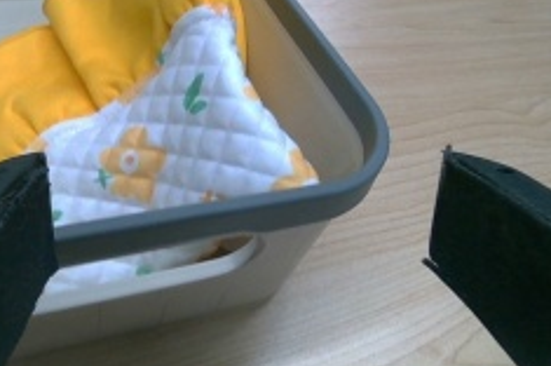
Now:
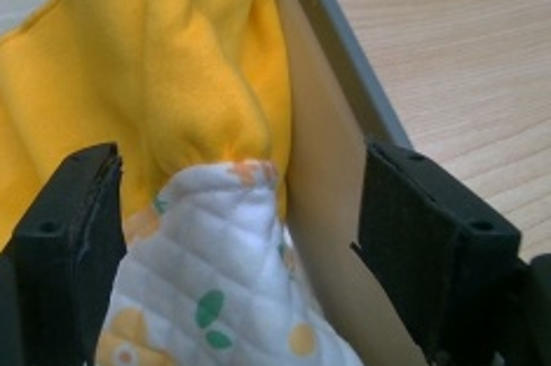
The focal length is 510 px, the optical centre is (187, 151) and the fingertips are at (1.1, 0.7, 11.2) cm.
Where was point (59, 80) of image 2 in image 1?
[95, 14]
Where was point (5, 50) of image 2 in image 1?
out of view
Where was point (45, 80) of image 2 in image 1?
[86, 14]
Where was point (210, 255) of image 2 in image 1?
[195, 58]
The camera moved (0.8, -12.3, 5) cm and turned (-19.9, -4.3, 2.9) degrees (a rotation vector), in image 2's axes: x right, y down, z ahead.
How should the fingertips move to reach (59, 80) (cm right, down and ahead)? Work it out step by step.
Match in image 1: (95, 14)
Lens distortion: small
Without the rotation = (95, 14) rotated by (19.9, 4.3, -2.9) degrees = (109, -197)
Shift in y = -197 - 80 = -277 px
Pixels from centre = -197 - 151 = -348 px
Depth = (focal length * move down - pixels from centre * move ahead) / shift = (510 * (-12.3) - (-348) * 5) / (-277) = (-6273 - (-1740)) / (-277) = -4533 / (-277) = 16.4 cm
Right of the camera = (x - centre x) * depth / focal length = (59 - 187) * 16.4 / 510 = -4.1 cm
Down from the camera = (y - centre y) * depth / focal length = (80 - 151) * 16.4 / 510 = -2.3 cm
From the fingertips = (right, down, depth) - fingertips = (-4.1, -2.3, 16.4) - (1.1, 0.7, 11.2) = (-5.2, -3.0, 5.2) cm
Between the fingers? no
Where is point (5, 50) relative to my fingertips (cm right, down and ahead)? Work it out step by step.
Match in image 1: out of view, so can't triangulate
Depth by eye: about 16.5 cm
Right of the camera = (x - centre x) * depth / focal length = (5 - 187) * 16.5 / 510 = -5.9 cm
Down from the camera = (y - centre y) * depth / focal length = (50 - 151) * 16.5 / 510 = -3.3 cm
From the fingertips = (right, down, depth) - fingertips = (-5.9, -3.3, 16.5) - (1.1, 0.7, 11.2) = (-7.0, -4.0, 5.3) cm
Between the fingers? no
